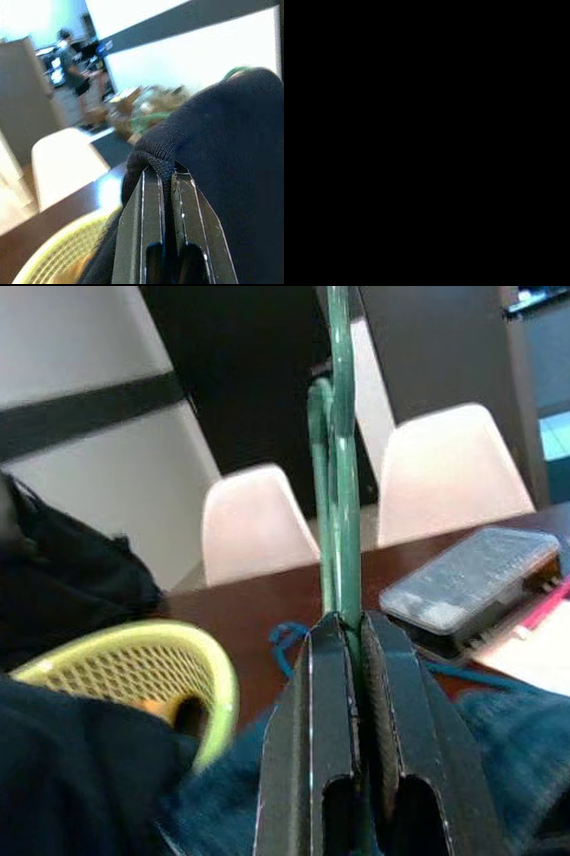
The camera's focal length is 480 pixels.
[request] From this vantage point, how far off is point column 397, row 780?
[reply] About 6.5 centimeters.
[request] Compute the norm of the vector from point column 516, row 634 to point column 293, row 525.
[reply] About 71.7 centimeters.
[request] Between point column 516, row 634 and point column 393, row 817, which is nearer the lens?
[reply] Point column 393, row 817.
[request] Compare point column 259, row 471 with point column 20, row 833: which one is closer to the camera?
[reply] Point column 20, row 833.
[request] How far away does point column 293, row 525 sit from the point where this was shot?
[reply] About 110.0 centimeters.
[request] If you stretched a string from point column 259, row 471 straight to point column 20, row 833, how long would it be?
[reply] About 104.0 centimeters.
[request] Taking depth into account, what's the distance between point column 120, row 630 and point column 393, row 817?
[reply] About 41.5 centimeters.
